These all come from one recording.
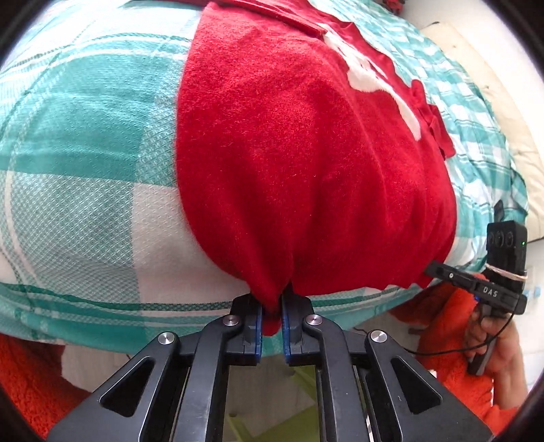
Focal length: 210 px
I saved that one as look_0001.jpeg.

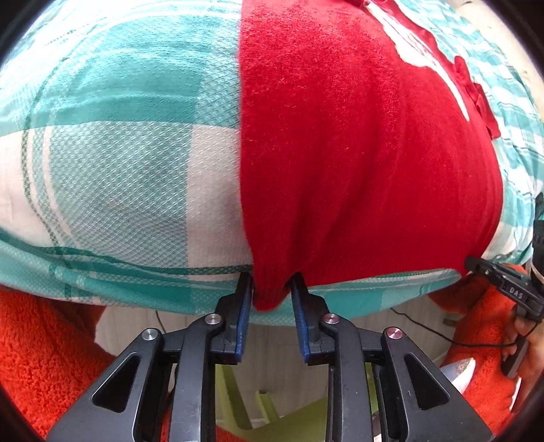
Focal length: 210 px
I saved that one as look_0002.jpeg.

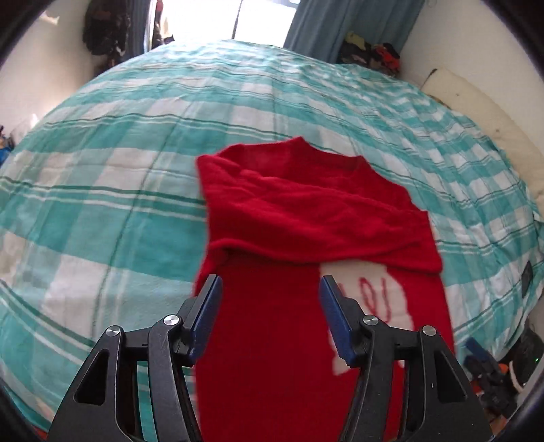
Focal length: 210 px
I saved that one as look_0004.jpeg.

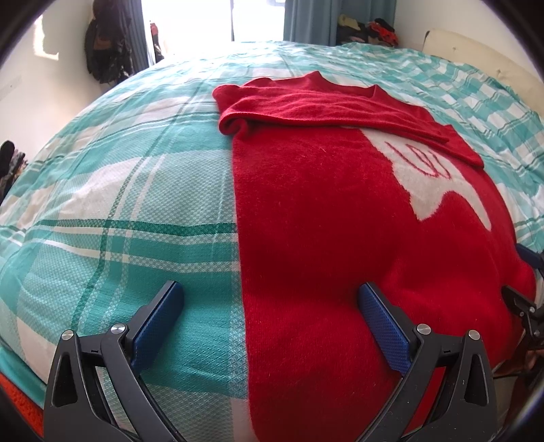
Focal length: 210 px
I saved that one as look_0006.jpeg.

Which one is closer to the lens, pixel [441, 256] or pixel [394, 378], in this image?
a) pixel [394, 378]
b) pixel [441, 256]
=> a) pixel [394, 378]
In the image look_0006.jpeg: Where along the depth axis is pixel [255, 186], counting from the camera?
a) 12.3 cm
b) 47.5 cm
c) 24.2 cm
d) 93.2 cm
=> a) 12.3 cm
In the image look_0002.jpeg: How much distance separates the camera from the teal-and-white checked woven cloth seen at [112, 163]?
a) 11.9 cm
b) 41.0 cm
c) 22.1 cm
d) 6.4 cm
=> d) 6.4 cm
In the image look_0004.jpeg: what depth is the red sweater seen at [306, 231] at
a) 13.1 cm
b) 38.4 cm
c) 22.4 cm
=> c) 22.4 cm
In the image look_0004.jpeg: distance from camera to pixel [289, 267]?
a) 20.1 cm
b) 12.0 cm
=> a) 20.1 cm
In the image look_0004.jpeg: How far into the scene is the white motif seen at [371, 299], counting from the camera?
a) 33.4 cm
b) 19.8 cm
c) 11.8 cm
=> b) 19.8 cm
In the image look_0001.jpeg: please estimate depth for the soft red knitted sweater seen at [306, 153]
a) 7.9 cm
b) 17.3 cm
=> a) 7.9 cm
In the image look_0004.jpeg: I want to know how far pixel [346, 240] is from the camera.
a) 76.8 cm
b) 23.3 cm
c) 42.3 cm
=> b) 23.3 cm
